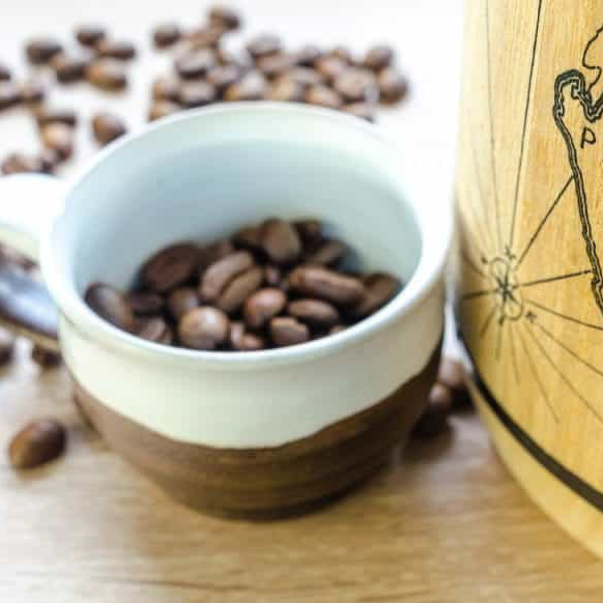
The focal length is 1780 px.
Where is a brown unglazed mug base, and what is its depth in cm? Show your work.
Location: (270, 466)
Endpoints: (114, 451), (407, 435)
Size in pixels = sqrt((407 - 114)^2 + (451 - 435)^2) = 293 px
Physical size: about 4.7 cm
Distance from the camera = focal length * physical size / size in pixels = 1780 * 4.7 / 293 = 28.6 cm
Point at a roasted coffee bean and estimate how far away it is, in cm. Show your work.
Location: (326, 285)
Endpoints: (289, 276), (364, 294)
Size in pixels = sqrt((364 - 289)^2 + (294 - 276)^2) = 77 px
Physical size: about 1.3 cm
Distance from the camera = focal length * physical size / size in pixels = 1780 * 1.3 / 77 = 30.1 cm
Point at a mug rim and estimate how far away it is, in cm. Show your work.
Location: (269, 355)
Endpoints: (42, 276), (451, 234)
Size in pixels = sqrt((451 - 42)^2 + (276 - 234)^2) = 411 px
Physical size: about 6.3 cm
Distance from the camera = focal length * physical size / size in pixels = 1780 * 6.3 / 411 = 27.3 cm
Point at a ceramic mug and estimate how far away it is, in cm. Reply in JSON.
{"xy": [223, 396], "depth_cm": 27.0}
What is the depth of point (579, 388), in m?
0.267
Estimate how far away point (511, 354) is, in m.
0.281
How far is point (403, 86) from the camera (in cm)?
39.2
